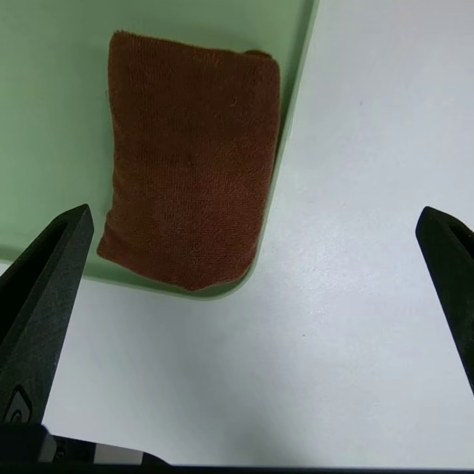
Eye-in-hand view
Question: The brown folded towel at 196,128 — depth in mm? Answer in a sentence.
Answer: The distance from the camera to the brown folded towel at 196,128 is 201 mm.

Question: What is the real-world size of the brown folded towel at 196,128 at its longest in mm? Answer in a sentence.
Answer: In real life, the brown folded towel at 196,128 is about 117 mm long.

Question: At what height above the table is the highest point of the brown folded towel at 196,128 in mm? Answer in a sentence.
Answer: Measured up from the table, the highest point of the brown folded towel at 196,128 is at 65 mm.

